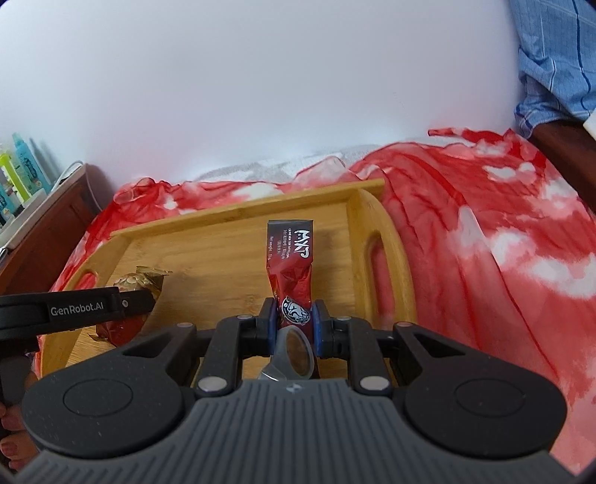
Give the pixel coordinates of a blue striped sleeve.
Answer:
[551,60]

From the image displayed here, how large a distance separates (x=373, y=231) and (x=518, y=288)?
131 millimetres

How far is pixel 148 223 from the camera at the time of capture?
34.1cm

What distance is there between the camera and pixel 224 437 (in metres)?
0.040

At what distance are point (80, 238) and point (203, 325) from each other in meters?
0.507

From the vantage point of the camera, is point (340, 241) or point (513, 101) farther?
point (513, 101)

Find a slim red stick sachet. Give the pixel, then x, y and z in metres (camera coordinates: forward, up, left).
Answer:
(292, 261), at (0.168, -0.014, 0.001)

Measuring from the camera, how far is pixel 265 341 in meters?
0.094

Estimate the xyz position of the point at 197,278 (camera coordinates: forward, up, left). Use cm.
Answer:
(25.6, -3.9, 9.4)

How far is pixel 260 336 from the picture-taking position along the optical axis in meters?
0.094

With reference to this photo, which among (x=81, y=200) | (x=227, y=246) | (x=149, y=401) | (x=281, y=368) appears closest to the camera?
(x=149, y=401)

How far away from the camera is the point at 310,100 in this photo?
444 mm

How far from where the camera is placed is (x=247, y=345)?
0.093 meters

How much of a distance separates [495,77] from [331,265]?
0.484 m

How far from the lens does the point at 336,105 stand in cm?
44.6

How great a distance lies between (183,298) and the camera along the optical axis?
9.49 inches

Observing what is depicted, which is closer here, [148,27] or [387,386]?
[387,386]

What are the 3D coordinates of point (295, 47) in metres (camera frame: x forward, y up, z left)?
(0.381, 0.314, 0.000)

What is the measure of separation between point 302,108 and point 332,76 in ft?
0.263
